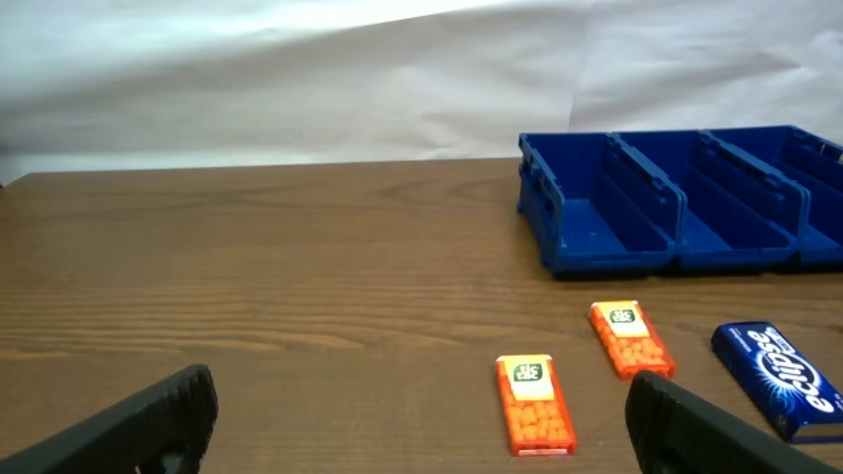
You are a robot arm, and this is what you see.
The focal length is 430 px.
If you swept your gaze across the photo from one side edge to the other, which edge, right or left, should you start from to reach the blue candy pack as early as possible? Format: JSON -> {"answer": "right"}
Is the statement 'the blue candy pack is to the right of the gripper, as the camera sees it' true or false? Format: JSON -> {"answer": "true"}
